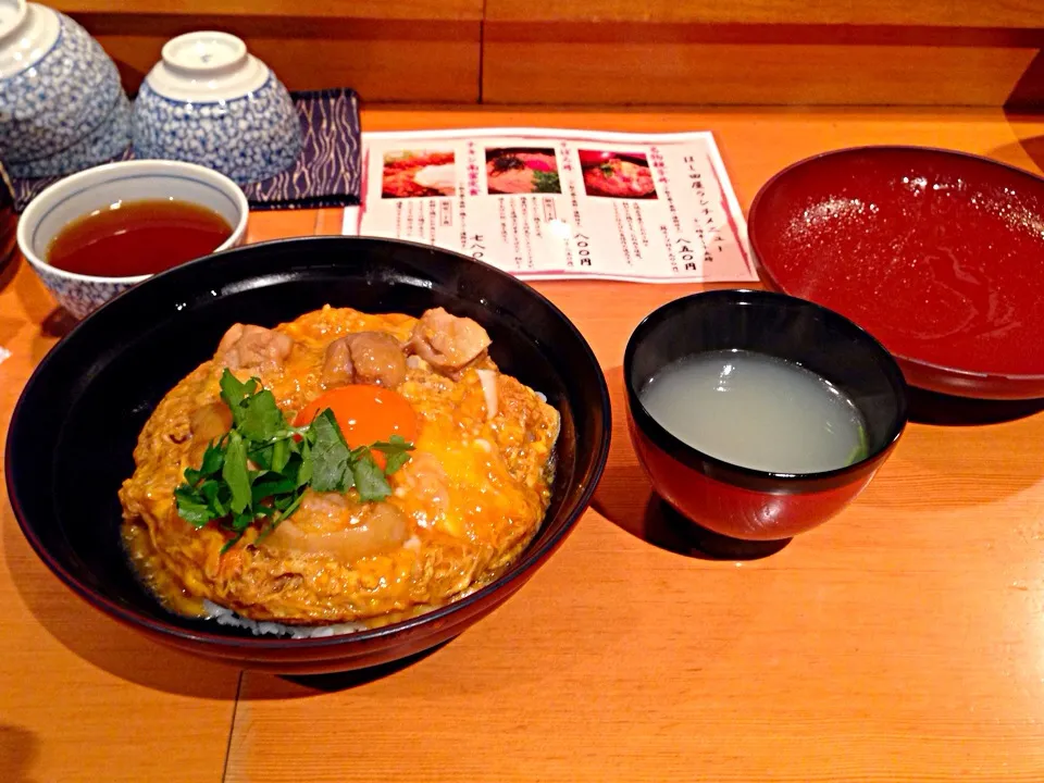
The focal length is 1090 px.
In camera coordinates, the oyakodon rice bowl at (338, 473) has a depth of 35.5 centimetres.
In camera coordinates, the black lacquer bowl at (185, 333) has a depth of 42.8 centimetres.
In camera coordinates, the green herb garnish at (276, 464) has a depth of 35.1 centimetres.
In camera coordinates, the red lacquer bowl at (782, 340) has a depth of 41.7 centimetres.
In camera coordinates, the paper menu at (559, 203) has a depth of 56.8 centimetres.
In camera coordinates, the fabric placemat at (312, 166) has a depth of 57.1 centimetres.
